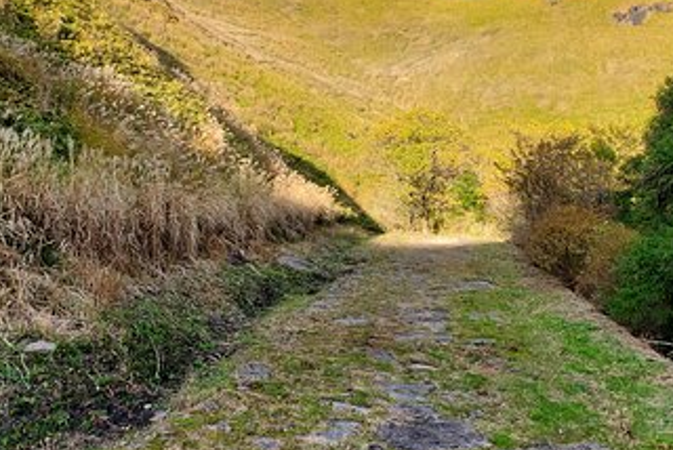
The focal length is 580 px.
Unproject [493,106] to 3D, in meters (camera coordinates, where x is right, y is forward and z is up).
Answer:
(10.75, 41.34, 8.43)

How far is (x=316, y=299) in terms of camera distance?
22.3ft

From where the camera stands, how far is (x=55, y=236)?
14.3 ft

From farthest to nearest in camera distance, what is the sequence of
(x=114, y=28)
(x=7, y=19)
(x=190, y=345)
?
1. (x=114, y=28)
2. (x=7, y=19)
3. (x=190, y=345)

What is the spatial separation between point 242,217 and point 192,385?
4240 millimetres

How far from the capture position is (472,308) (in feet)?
22.2

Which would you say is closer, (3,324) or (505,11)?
(3,324)

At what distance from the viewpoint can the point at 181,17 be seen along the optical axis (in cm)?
2879

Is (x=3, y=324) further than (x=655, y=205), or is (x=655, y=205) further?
(x=655, y=205)

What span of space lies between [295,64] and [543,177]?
27.2 meters

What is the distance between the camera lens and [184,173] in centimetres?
755

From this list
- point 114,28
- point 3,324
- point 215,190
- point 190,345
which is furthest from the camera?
point 114,28

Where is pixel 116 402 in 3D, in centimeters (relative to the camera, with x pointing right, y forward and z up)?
(-128, 327, -102)

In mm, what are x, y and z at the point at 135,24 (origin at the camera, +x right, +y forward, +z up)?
(-7344, 20092, 7284)

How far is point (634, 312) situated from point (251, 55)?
95.7 feet

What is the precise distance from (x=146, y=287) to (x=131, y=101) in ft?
17.2

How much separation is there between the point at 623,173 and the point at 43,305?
7.72 meters

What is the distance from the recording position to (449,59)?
48.9 metres

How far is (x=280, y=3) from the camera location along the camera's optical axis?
59.5 meters

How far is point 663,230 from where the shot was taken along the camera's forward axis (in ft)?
18.0

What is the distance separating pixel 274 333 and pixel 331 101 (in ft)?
84.4

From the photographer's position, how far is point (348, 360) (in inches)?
177

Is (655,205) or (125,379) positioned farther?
(655,205)
